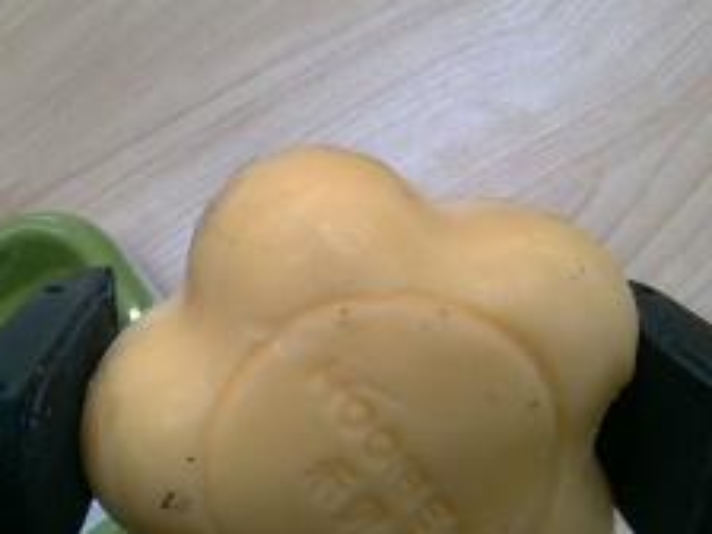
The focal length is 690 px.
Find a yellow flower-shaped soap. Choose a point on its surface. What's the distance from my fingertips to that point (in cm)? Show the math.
Where the fingertips would meet: pixel (326, 351), depth ≈ 11.4 cm
Yellow flower-shaped soap: pixel (344, 408), depth ≈ 6.6 cm
Ahead = object depth − fingertip depth = 6.6 − 11.4 = -4.8 cm
Right of the fingertips ≈ -0.2 cm
Down from the fingertips ≈ 0.2 cm
Straight-line distance = √(ahead² + right² + down²) = √((-4.8)² + (-0.2)² + 0.2²) = 4.8 cm
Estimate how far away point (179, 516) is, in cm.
6.8
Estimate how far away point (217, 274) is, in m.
0.069
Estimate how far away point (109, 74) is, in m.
0.202
